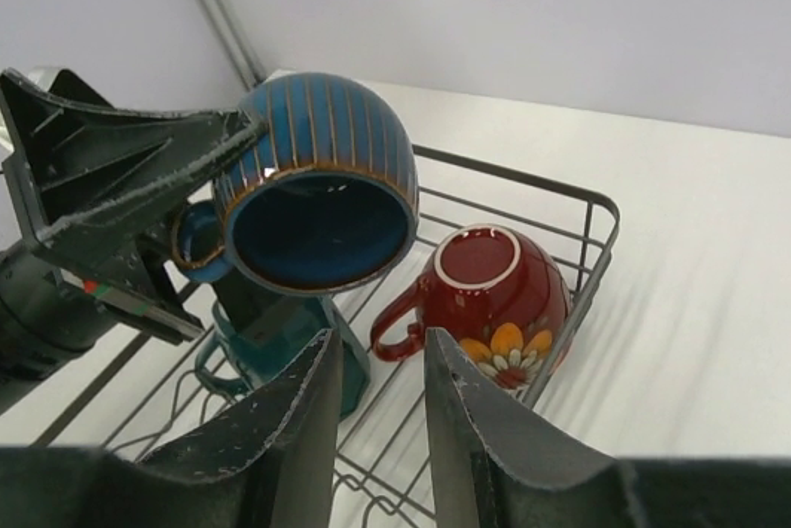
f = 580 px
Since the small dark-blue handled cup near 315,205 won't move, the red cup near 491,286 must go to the left in the image to meet it.
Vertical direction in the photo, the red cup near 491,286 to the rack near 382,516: down.
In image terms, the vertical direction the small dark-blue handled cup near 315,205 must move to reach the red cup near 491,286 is down.
